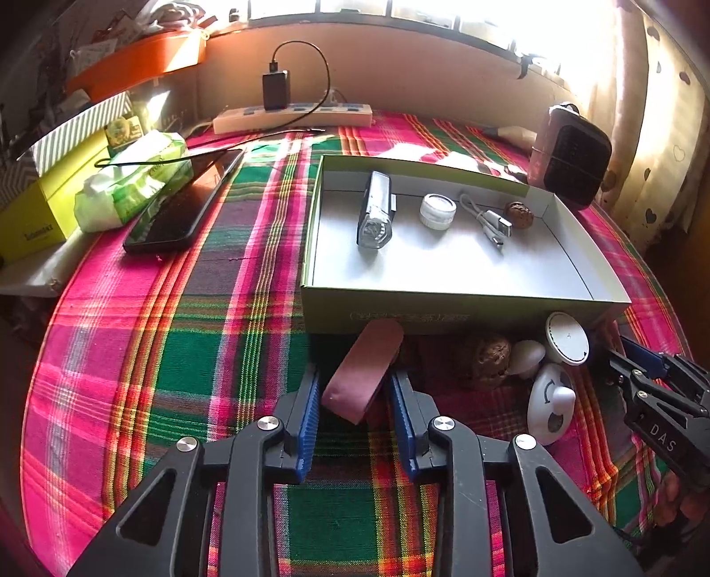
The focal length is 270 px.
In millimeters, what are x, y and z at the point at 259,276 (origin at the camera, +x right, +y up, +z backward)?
(-59, 16, -162)

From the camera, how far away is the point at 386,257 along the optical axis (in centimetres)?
17.7

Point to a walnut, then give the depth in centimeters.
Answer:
(519,214), 20.3 centimeters

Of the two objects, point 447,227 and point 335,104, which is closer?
point 447,227

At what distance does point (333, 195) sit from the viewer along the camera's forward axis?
217 millimetres

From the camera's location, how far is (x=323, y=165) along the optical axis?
0.202 metres

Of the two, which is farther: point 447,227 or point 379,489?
point 447,227

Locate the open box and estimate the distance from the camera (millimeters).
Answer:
[466,316], 129 millimeters

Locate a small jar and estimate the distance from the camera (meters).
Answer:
[438,211], 0.191 meters

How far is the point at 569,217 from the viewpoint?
198mm

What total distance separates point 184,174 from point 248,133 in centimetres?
15.8

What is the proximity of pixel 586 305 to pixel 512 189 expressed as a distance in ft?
0.477

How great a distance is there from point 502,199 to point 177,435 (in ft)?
1.016

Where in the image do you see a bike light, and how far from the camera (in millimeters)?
(375, 211), 163 millimeters

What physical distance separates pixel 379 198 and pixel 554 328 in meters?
0.135

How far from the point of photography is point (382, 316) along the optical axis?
0.129 meters

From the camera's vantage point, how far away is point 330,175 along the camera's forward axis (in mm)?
210

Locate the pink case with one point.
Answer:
[364, 375]

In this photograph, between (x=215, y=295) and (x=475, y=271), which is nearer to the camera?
(x=215, y=295)

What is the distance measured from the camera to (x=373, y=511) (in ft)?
0.298

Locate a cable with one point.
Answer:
(488,218)

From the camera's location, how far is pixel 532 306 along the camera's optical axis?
0.402ft

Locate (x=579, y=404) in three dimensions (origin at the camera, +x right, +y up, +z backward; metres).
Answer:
(0.143, -0.065, -0.121)
